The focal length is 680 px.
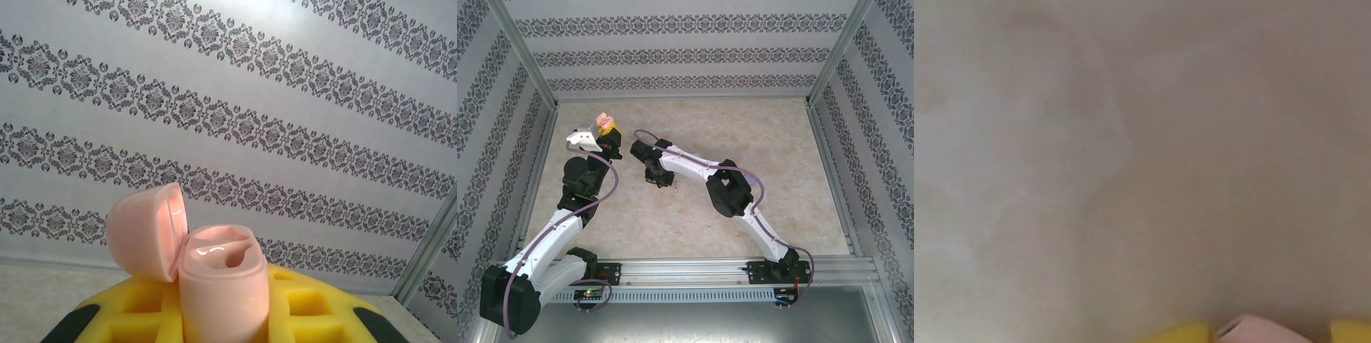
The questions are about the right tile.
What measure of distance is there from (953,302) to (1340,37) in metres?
0.066

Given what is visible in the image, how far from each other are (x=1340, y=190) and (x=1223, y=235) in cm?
1.7

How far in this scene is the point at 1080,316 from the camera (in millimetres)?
100

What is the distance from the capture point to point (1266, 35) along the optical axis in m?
0.077

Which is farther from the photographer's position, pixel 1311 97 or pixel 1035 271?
pixel 1035 271

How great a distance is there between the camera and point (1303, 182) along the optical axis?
0.084 m

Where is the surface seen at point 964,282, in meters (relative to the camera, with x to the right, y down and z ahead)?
(-0.024, 0.015, 0.103)

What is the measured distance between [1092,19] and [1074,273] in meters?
0.036

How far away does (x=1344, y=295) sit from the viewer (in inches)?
3.50

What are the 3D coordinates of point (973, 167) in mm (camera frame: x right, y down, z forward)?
(-22, -1, 95)

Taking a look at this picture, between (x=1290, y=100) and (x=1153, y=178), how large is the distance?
0.81 inches

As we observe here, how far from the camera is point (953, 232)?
100mm

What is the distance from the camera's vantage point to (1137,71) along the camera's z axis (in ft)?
0.274

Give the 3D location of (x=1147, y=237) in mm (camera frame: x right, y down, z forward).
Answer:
(1, 9, 93)

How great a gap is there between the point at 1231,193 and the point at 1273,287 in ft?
0.048

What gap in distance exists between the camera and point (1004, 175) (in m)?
0.094

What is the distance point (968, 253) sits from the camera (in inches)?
3.96

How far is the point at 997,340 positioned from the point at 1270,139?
51mm

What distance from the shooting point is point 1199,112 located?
8.4 centimetres
